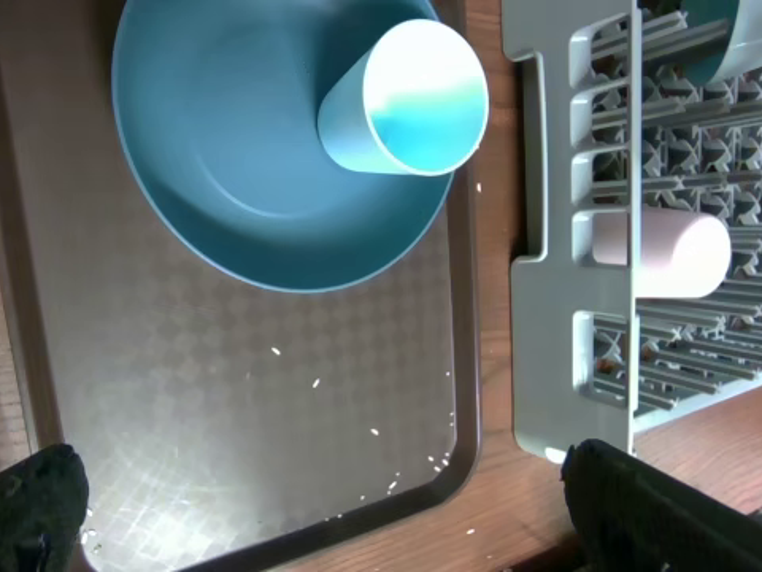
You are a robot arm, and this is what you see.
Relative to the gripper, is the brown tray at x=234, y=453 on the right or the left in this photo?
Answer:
left
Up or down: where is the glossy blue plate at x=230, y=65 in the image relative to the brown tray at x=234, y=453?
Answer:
up
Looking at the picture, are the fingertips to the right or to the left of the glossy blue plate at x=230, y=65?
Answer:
right
